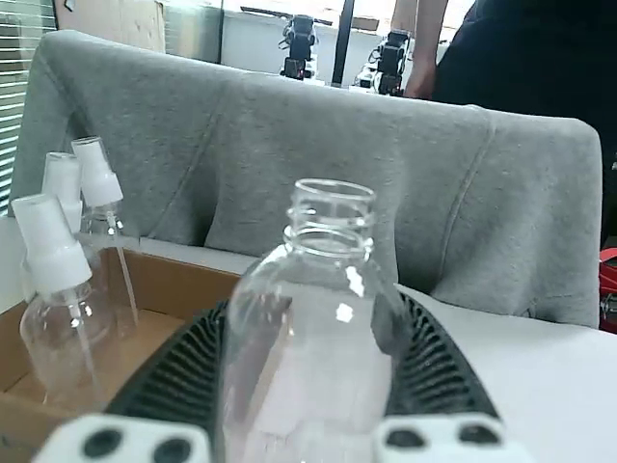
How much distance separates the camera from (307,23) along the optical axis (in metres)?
0.98

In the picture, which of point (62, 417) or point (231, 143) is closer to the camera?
point (62, 417)

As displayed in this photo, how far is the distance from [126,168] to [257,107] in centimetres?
13.7

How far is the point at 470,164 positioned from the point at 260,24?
6.196 ft

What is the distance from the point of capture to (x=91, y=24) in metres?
1.03

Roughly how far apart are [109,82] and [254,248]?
0.19m

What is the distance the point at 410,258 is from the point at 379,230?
0.177 ft

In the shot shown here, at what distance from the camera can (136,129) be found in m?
0.39

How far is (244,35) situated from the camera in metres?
2.01

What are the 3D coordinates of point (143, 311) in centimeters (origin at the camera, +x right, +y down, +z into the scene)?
(-14.3, 6.5, 35.9)

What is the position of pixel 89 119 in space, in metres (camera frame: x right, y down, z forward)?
(-0.197, -0.097, 0.377)

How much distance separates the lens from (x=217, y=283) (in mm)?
325

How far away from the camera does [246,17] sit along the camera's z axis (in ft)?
6.51

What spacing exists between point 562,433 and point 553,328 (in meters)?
0.14

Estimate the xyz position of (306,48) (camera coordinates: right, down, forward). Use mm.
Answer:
(-26, -419, 998)

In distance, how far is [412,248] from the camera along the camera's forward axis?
0.43 meters

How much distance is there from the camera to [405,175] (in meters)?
0.39

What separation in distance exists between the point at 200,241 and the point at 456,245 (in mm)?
265

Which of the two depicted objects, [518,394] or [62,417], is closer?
[62,417]

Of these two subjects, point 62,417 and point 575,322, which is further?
point 575,322

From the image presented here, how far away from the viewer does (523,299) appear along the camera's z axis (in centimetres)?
41.6
